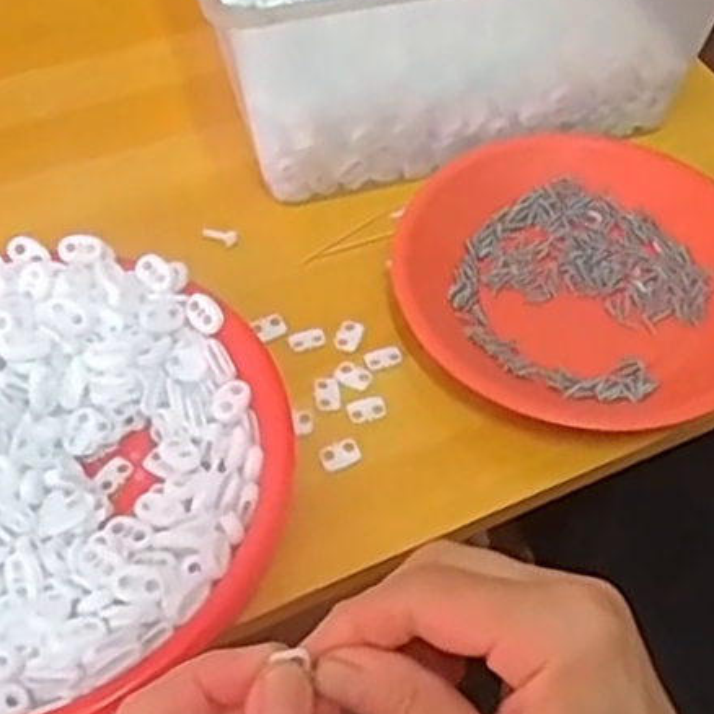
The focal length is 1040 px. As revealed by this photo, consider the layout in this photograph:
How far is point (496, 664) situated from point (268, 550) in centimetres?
18.4

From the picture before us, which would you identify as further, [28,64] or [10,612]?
[28,64]

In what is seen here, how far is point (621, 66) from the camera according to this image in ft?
1.870

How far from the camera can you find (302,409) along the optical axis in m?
0.499

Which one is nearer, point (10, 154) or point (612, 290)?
point (612, 290)

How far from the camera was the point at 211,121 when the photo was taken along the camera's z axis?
0.621 metres

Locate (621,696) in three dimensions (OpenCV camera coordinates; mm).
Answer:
(67, 85, 265)

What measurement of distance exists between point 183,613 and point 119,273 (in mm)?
168

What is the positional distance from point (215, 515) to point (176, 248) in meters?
0.167

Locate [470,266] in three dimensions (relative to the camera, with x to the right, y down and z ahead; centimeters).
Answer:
(6.0, -4.8, 54.9)

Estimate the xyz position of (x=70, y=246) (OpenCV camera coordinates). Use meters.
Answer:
(-0.138, -0.054, 0.508)

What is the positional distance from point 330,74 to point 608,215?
0.568ft

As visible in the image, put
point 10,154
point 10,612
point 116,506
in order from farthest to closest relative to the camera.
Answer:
point 10,154
point 116,506
point 10,612

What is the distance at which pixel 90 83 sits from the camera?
635 millimetres

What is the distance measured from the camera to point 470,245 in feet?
1.831

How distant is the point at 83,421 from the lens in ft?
1.565

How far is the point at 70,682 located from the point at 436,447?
0.184 meters

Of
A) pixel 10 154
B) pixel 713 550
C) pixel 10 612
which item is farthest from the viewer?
pixel 10 154

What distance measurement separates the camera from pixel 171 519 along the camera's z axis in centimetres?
45.7

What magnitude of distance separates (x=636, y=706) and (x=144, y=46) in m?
0.513

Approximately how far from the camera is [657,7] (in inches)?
22.06

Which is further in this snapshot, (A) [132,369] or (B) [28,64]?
(B) [28,64]

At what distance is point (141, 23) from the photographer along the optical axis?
650 mm
